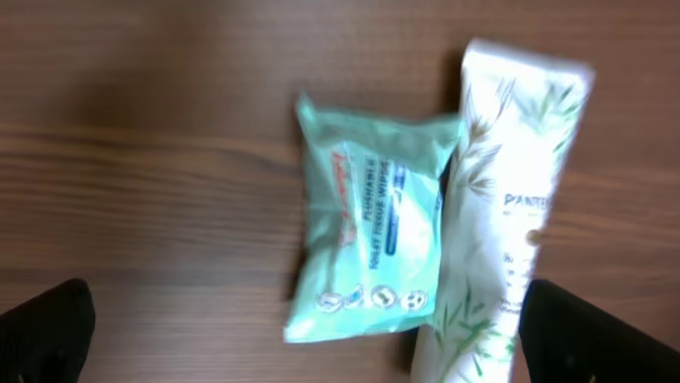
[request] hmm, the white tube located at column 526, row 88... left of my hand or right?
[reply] Right
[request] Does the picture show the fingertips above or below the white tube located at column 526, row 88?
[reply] Below
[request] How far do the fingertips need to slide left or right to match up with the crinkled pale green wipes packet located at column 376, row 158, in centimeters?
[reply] 3.5 cm right
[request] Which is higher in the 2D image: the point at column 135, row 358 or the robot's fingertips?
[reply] The robot's fingertips
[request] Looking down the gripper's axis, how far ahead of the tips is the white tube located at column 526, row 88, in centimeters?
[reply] 12.0 cm
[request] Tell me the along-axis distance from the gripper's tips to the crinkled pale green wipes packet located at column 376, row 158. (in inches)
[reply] 3.6 in
